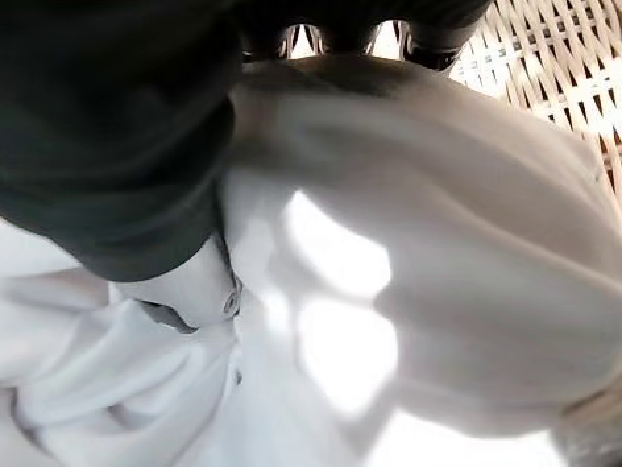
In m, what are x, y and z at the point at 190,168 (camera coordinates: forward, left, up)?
(0.069, 0.020, 0.011)

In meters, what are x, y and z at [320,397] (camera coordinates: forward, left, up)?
(0.091, -0.002, -0.037)

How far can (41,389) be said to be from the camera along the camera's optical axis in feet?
0.344

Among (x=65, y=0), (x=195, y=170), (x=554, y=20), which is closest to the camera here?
(x=65, y=0)

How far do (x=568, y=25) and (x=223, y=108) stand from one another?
7.09 inches

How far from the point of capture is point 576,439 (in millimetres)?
94

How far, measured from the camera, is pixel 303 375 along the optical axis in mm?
92

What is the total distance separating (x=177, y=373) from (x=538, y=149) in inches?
4.12

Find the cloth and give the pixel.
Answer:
[411,326]

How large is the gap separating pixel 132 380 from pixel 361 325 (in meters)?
0.066

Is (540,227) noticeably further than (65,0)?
Yes

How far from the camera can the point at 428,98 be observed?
0.311 feet

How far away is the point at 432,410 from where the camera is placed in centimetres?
8.7

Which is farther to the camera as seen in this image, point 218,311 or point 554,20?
point 554,20

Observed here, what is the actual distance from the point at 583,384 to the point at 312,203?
6.9cm

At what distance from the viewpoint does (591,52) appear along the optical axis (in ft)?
0.610

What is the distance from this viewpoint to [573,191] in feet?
0.315

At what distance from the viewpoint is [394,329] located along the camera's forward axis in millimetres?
83
